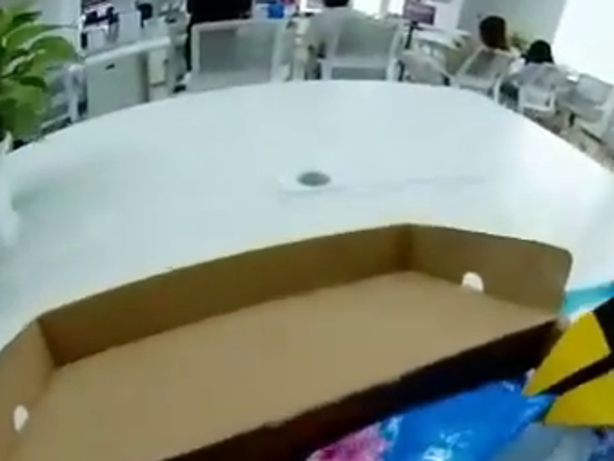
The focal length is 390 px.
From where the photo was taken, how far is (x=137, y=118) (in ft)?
2.503

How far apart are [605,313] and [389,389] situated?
0.300 ft

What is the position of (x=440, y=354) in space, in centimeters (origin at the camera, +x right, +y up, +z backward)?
(5.6, -5.2, -14.9)

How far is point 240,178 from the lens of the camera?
1.589 feet

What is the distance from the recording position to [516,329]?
0.160m

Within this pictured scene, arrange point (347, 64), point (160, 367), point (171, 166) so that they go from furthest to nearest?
point (347, 64) > point (171, 166) > point (160, 367)

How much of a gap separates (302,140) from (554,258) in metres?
0.464

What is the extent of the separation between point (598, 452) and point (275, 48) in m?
2.035

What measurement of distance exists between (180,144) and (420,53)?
118.48 inches

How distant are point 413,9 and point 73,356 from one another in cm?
362.7

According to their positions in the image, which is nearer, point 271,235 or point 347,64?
point 271,235

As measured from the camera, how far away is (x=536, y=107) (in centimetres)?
289.5

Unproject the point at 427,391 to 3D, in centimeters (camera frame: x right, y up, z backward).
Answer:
(5.1, -6.9, -14.9)

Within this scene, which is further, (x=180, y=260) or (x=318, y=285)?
(x=180, y=260)

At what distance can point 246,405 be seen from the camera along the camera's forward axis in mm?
138

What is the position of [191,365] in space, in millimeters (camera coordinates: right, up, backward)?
(-63, -66, -187)

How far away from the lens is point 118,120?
777 millimetres

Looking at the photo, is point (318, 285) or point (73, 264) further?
point (73, 264)

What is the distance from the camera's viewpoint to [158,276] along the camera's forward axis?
0.252m

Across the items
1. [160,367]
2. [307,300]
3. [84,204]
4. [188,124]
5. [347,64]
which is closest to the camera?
[160,367]

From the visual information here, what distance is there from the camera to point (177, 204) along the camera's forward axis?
438 millimetres

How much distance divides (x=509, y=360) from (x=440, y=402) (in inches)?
2.33

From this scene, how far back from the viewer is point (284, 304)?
269 mm
